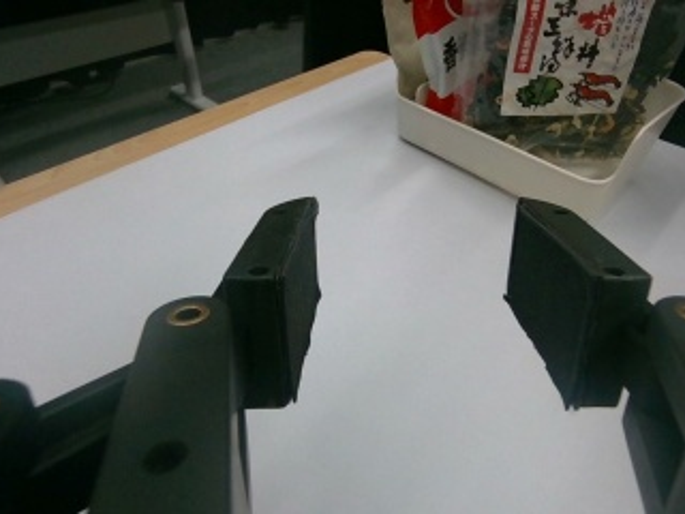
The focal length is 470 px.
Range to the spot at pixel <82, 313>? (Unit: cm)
Roughly 31.8 centimeters
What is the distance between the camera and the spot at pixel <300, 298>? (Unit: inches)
Roughly 3.7 inches
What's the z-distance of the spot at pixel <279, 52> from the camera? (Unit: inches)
Roughly 95.3 inches
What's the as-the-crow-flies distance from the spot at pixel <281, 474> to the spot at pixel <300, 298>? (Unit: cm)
Roughly 18.0 centimeters
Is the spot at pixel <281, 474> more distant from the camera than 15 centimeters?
Yes
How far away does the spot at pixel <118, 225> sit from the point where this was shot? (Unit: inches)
Roughly 15.0 inches
